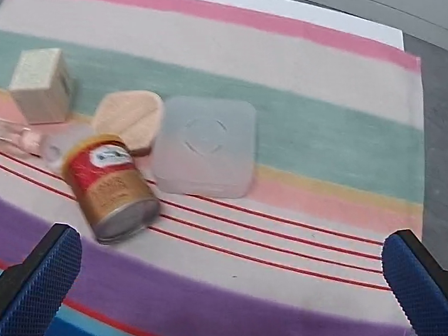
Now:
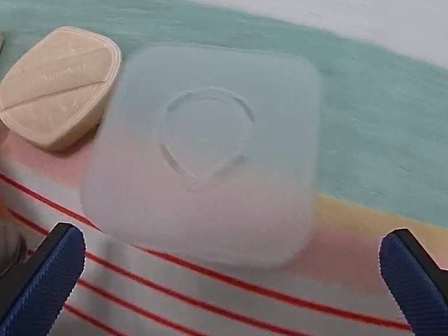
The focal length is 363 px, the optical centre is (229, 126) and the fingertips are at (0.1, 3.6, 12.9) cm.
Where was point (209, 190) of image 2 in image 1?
[208, 160]
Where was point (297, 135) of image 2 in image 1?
[246, 137]
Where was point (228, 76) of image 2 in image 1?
[214, 111]
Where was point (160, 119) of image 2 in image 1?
[183, 130]
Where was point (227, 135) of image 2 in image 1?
[214, 137]
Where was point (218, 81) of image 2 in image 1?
[210, 113]
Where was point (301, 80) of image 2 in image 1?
[248, 113]
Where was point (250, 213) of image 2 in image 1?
[225, 169]
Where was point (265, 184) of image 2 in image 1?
[231, 156]
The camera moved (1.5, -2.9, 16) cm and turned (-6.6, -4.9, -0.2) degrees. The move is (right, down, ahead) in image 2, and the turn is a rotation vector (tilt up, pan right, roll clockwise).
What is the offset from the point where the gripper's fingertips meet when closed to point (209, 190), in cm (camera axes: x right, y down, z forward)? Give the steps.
In image 1: (208, 160)
Lens distortion: small
Without the rotation = (208, 160) rotated by (6.6, 4.9, 0.2) degrees = (239, 118)
Disparity in y = 118 - 190 = -72 px
Pixels from centre = 118 - 126 = -8 px
Depth = (focal length * move down - pixels from centre * move ahead) / disparity = (363 * (-2.9) - (-8) * 16) / (-72) = (-1052.7 - (-128)) / (-72) = -924.7 / (-72) = 12.8 cm
Right of the camera = (x - centre x) * depth / focal length = (209 - 229) * 12.8 / 363 = -0.7 cm
Down from the camera = (y - centre y) * depth / focal length = (190 - 126) * 12.8 / 363 = 2.3 cm
Offset = (right, down, depth) - fingertips = (-0.7, 2.3, 12.8) - (0.1, 3.6, 12.9) = (-0.8, -1.3, -0.1) cm
Between the fingers? maybe
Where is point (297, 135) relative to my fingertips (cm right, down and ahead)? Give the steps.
In image 1: (246, 137)
Lens distortion: small
Without the rotation = (246, 137) rotated by (6.6, 4.9, 0.2) degrees = (277, 95)
Disparity in y = 95 - 135 = -40 px
Pixels from centre = 95 - 126 = -31 px
Depth = (focal length * move down - pixels from centre * move ahead) / disparity = (363 * (-2.9) - (-31) * 16) / (-40) = (-1052.7 - (-496)) / (-40) = -556.7 / (-40) = 13.9 cm
Right of the camera = (x - centre x) * depth / focal length = (297 - 229) * 13.9 / 363 = 2.6 cm
Down from the camera = (y - centre y) * depth / focal length = (135 - 126) * 13.9 / 363 = 0.3 cm
Offset = (right, down, depth) - fingertips = (2.6, 0.3, 13.9) - (0.1, 3.6, 12.9) = (2.5, -3.3, 1.0) cm
Between the fingers? no
